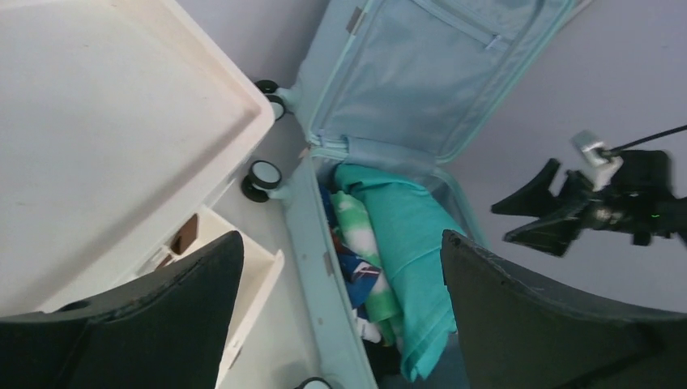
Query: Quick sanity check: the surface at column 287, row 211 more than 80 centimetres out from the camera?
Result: no
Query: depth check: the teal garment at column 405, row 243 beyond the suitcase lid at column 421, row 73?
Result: no
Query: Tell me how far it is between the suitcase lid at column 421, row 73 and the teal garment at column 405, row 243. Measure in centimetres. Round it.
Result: 30 centimetres
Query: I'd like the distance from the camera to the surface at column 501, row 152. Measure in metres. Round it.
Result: 0.90 metres
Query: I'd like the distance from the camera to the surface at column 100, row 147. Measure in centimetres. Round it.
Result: 22 centimetres
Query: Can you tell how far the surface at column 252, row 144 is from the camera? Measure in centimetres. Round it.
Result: 30 centimetres
